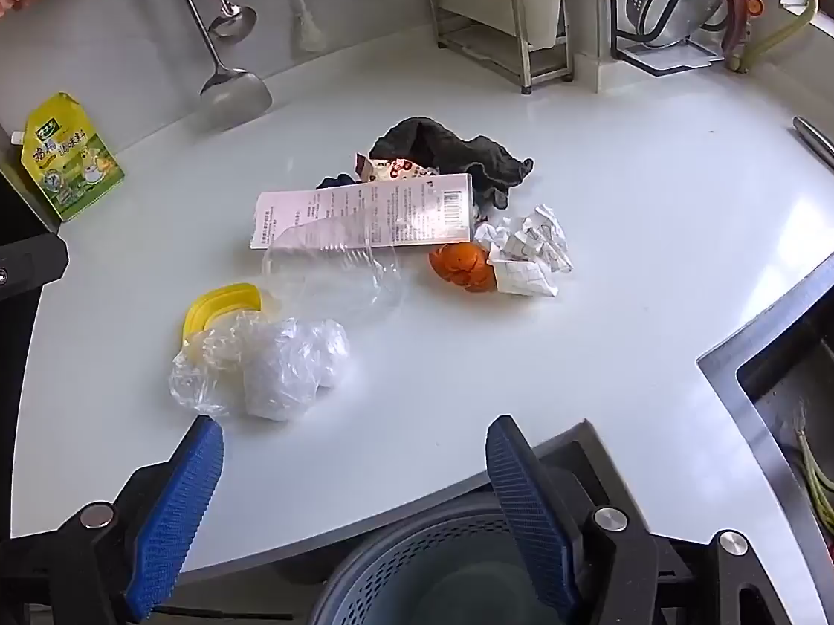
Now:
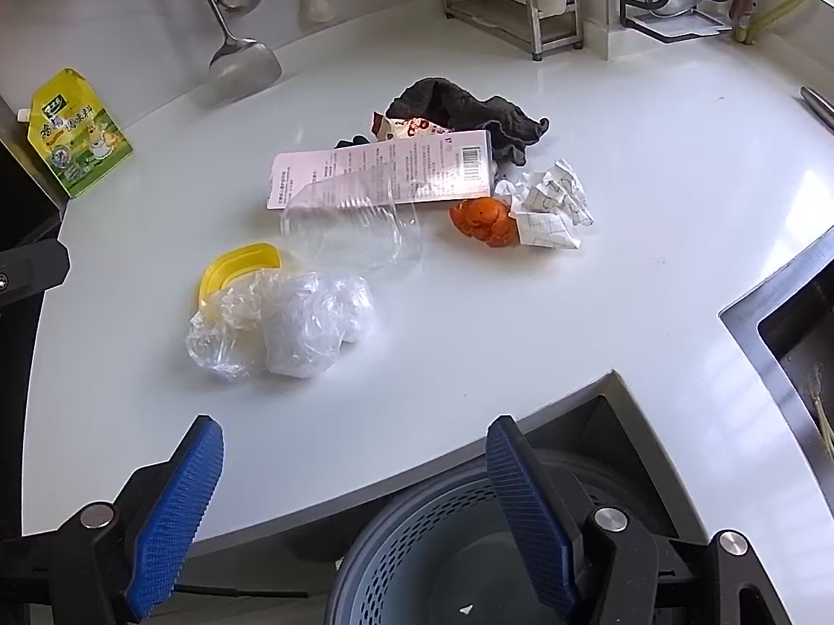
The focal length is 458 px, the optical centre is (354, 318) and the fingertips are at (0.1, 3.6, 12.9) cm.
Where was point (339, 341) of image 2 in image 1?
[315, 387]
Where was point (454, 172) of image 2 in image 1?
[435, 216]
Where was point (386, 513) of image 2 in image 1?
[361, 549]
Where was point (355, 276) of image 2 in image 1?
[333, 322]
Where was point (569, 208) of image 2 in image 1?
[548, 255]
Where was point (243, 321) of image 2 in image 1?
[224, 362]
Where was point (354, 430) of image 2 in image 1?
[330, 470]
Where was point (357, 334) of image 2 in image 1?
[333, 381]
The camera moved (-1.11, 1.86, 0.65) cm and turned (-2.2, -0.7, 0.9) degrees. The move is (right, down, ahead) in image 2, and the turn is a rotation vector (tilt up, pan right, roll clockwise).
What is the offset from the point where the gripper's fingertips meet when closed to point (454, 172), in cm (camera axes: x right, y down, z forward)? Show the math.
In image 1: (435, 216)
Lens distortion: too large to triangulate
Depth by eye ~ 32.7 cm
Right of the camera ~ 7.5 cm
Down from the camera ~ -11.1 cm
Offset = (right, down, depth) - fingertips = (7.5, -11.1, 32.7) - (0.1, 3.6, 12.9) = (7.4, -14.7, 19.8) cm
Would closing now pinch that exact spot? no
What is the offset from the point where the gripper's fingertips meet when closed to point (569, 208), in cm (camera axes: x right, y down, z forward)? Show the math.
In image 1: (548, 255)
Lens distortion: too large to triangulate
Depth by eye ~ 27.8 cm
Right of the camera ~ 14.5 cm
Down from the camera ~ -7.4 cm
Offset = (right, down, depth) - fingertips = (14.5, -7.4, 27.8) - (0.1, 3.6, 12.9) = (14.4, -11.0, 14.9) cm
Would closing now pinch that exact spot? no
